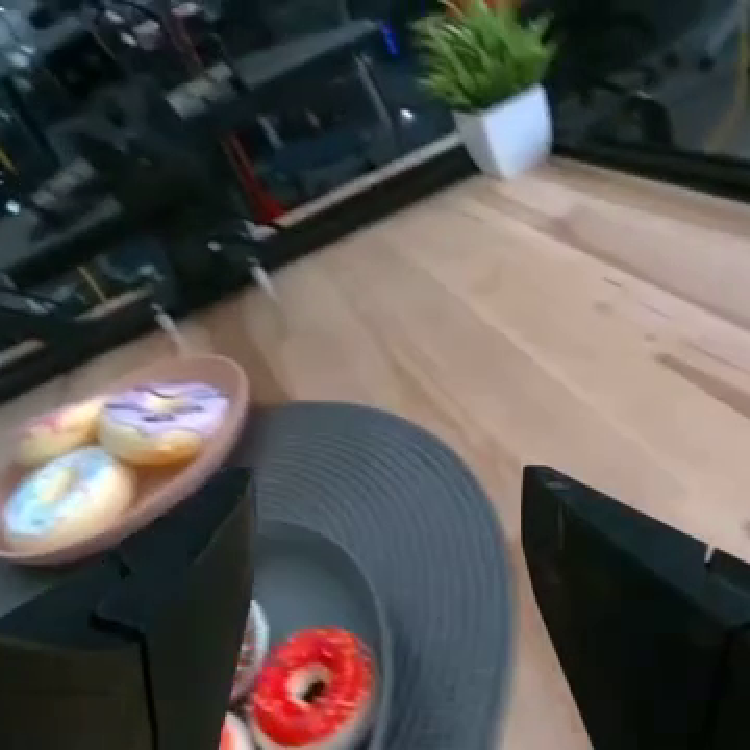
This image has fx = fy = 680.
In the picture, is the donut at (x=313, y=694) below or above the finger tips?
Below.
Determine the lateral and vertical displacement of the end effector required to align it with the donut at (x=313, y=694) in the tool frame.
Left 1.6 centimetres; down 13.4 centimetres.
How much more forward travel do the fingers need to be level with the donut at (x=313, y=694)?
8.9 centimetres.
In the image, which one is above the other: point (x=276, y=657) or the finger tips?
The finger tips.
